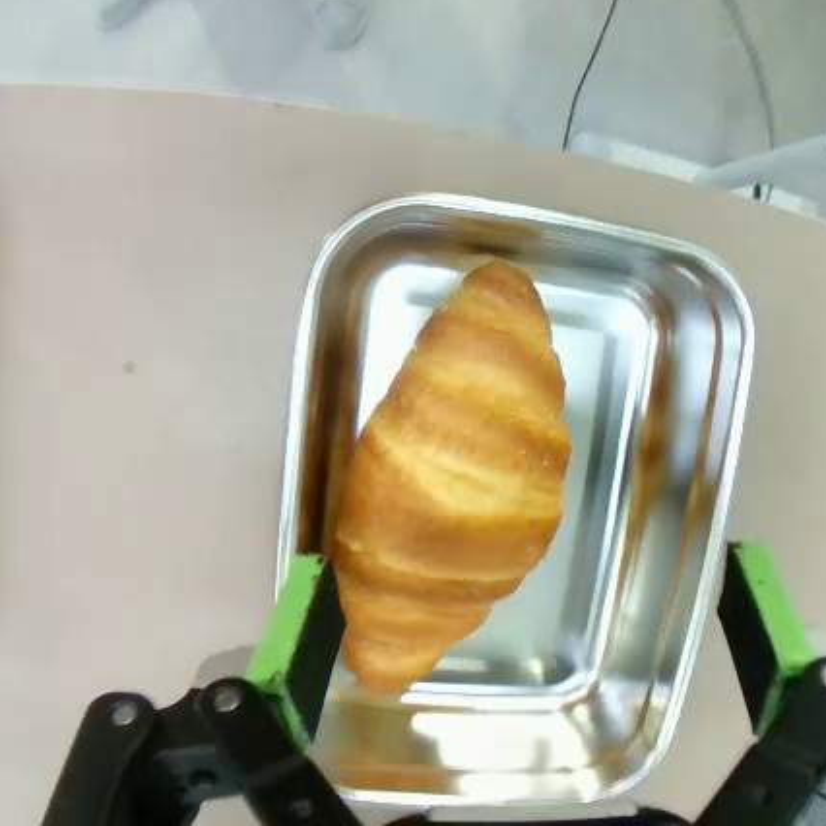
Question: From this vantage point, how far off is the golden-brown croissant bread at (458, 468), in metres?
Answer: roughly 0.19 m

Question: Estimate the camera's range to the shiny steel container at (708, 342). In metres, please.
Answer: roughly 0.21 m

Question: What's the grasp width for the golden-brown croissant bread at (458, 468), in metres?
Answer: roughly 0.06 m

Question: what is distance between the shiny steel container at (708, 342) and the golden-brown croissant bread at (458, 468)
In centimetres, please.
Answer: roughly 9 cm

